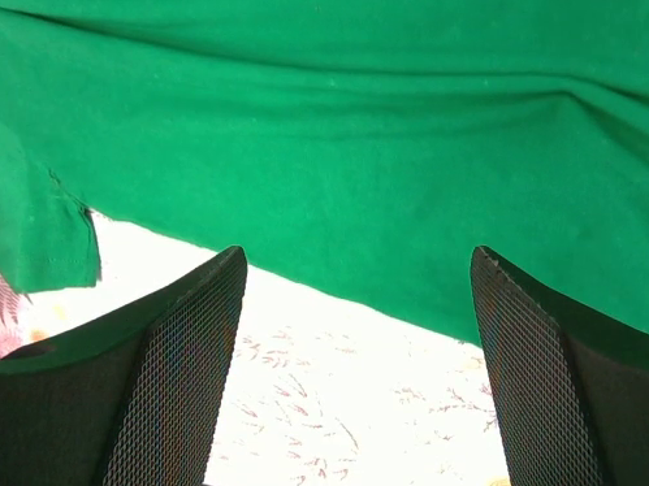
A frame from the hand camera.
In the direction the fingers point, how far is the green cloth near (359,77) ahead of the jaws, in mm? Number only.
107
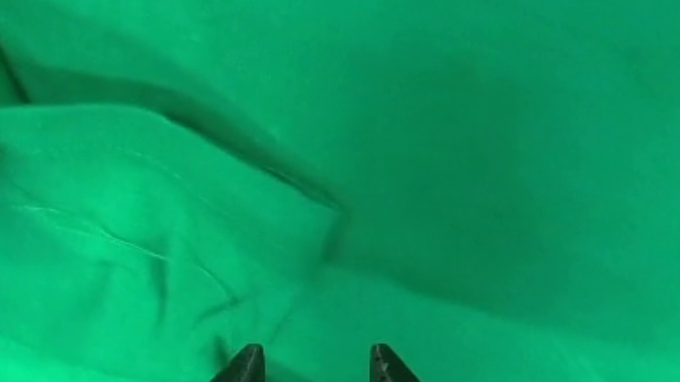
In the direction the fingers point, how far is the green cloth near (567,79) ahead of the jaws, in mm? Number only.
31
